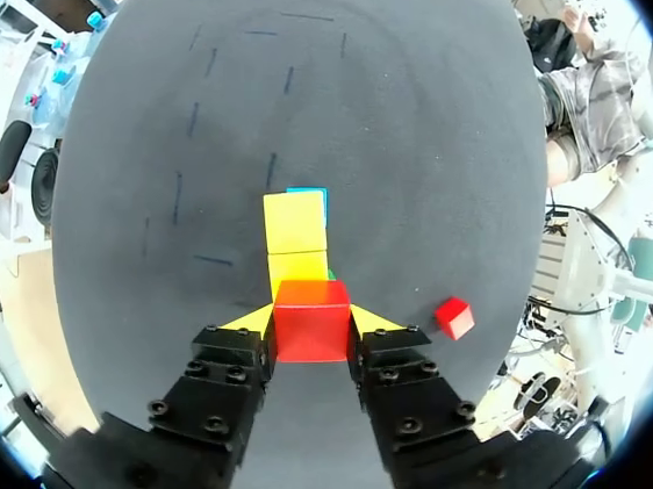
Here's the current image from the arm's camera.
For the yellow cube at (x=293, y=215), the width is 2.9 cm.
The depth of the yellow cube at (x=293, y=215) is 12.2 cm.
